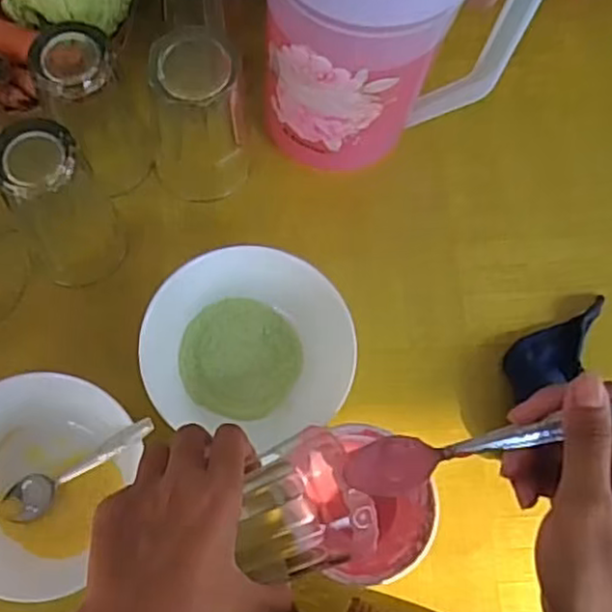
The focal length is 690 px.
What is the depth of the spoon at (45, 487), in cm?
47.5
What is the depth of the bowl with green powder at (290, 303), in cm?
49.4
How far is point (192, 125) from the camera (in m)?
0.479
